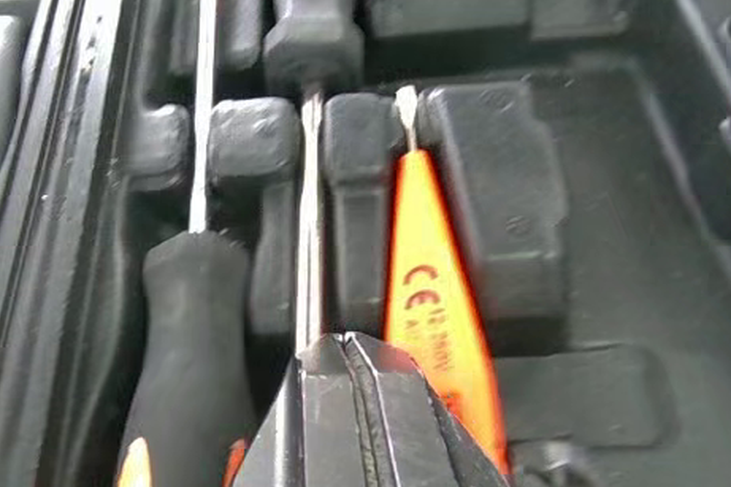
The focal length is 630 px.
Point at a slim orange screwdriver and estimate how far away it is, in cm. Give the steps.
Location: (433, 322)
Edge pixels: (387, 299), (464, 277)
Apparent span = √((464 − 387)² + (299 − 277)²) = 80 px
Real span ≈ 1.4 cm
Distance from the camera = focal length × real span / apparent span = 630 × 1.4 / 80 = 11.0 cm
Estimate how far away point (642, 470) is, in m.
0.106
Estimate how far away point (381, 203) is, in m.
0.117
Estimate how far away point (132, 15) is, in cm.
14.3
